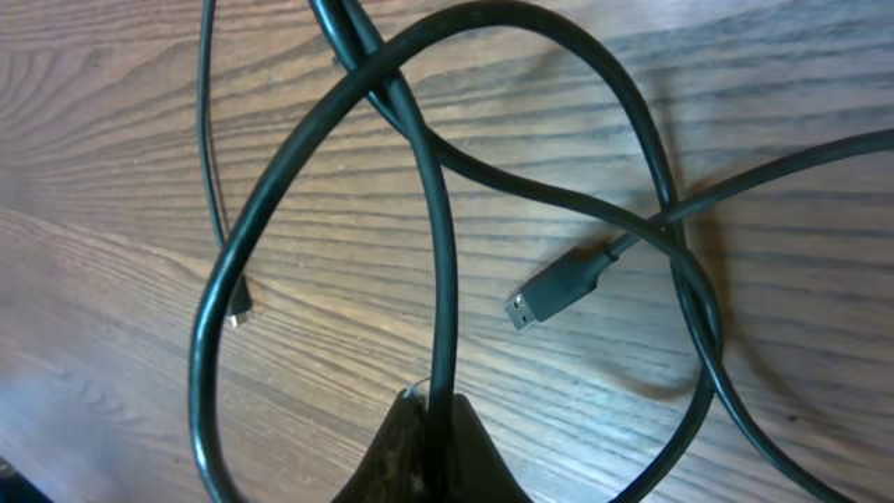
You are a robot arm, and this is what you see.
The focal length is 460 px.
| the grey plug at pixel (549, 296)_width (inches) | 0.6 |
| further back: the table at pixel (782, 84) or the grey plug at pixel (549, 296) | grey plug |
